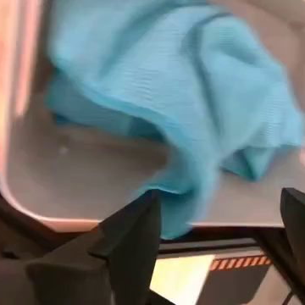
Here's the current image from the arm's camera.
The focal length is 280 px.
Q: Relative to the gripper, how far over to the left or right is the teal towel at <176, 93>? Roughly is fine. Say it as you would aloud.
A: Left: two centimetres.
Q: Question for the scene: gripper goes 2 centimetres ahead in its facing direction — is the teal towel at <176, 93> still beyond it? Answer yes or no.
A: Yes.
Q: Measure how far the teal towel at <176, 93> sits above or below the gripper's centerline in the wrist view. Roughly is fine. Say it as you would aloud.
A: Up: four centimetres.
